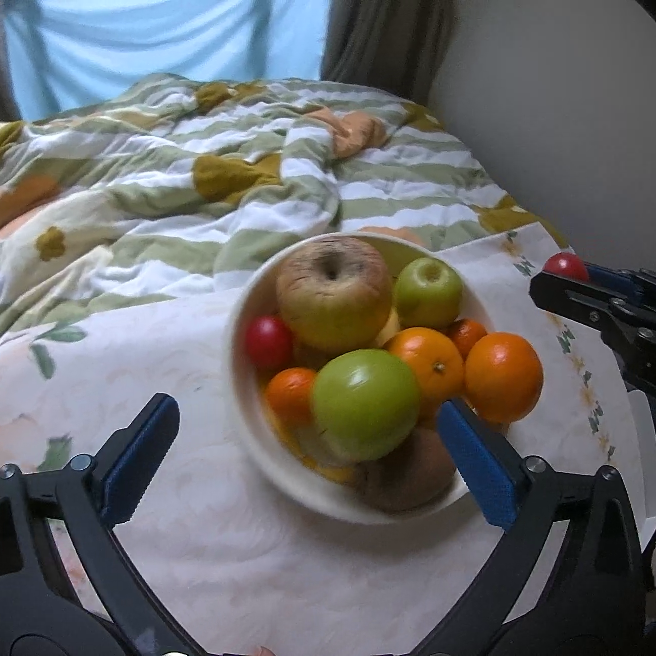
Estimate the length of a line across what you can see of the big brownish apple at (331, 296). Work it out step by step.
True size ≈ 6.8 cm
Edge pixels: (278, 311), (392, 281)
Apparent size = √((392 − 278)² + (311 − 281)²) = 118 px
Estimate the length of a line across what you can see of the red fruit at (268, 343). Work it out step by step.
True size ≈ 3.0 cm
Edge pixels: (247, 354), (291, 333)
Apparent size = √((291 − 247)² + (354 − 333)²) = 49 px
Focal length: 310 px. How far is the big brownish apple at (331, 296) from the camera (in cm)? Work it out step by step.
Depth = focal length × true size / apparent size = 310 × 6.8 / 118 = 17.9 cm
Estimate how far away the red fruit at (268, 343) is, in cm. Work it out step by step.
Depth = focal length × true size / apparent size = 310 × 3.0 / 49 = 19.0 cm
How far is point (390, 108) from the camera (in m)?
0.791
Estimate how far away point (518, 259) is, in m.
0.306
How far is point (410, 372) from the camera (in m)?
0.138
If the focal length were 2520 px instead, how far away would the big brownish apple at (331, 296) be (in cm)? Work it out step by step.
Depth = focal length × true size / apparent size = 2520 × 6.8 / 118 = 145.2 cm
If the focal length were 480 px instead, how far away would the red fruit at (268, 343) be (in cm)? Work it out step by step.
Depth = focal length × true size / apparent size = 480 × 3.0 / 49 = 29.4 cm
